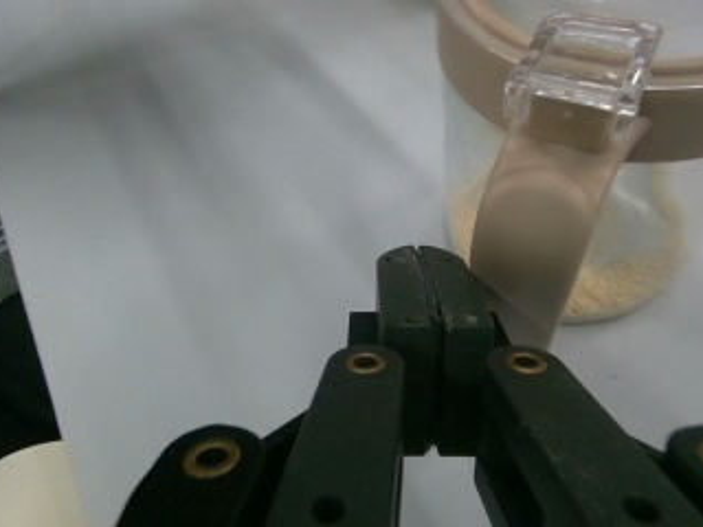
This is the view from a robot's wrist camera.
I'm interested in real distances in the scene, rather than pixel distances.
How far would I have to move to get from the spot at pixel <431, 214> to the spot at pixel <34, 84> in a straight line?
Taking depth into account, the spot at pixel <431, 214> and the spot at pixel <34, 84> are 25.0 centimeters apart.
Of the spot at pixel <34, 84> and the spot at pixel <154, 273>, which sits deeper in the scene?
Comparing the spot at pixel <34, 84> with the spot at pixel <154, 273>, the object at greater depth is the spot at pixel <34, 84>.
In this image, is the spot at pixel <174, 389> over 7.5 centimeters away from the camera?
yes
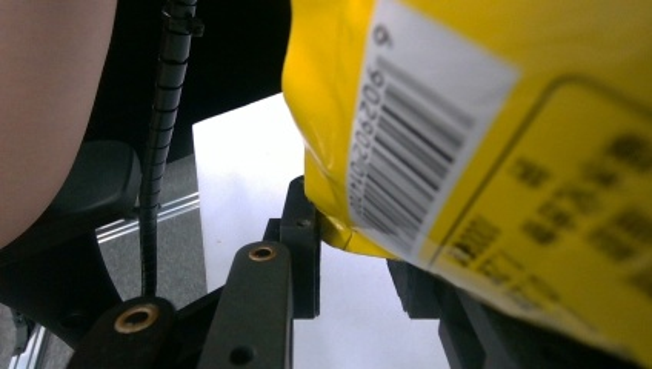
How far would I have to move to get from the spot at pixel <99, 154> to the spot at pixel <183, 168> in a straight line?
Taking depth into account, the spot at pixel <99, 154> and the spot at pixel <183, 168> are 114.1 centimeters apart.
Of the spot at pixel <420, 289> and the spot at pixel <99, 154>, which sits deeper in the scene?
Comparing the spot at pixel <420, 289> with the spot at pixel <99, 154>, the object at greater depth is the spot at pixel <99, 154>.
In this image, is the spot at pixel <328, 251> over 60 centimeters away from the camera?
no
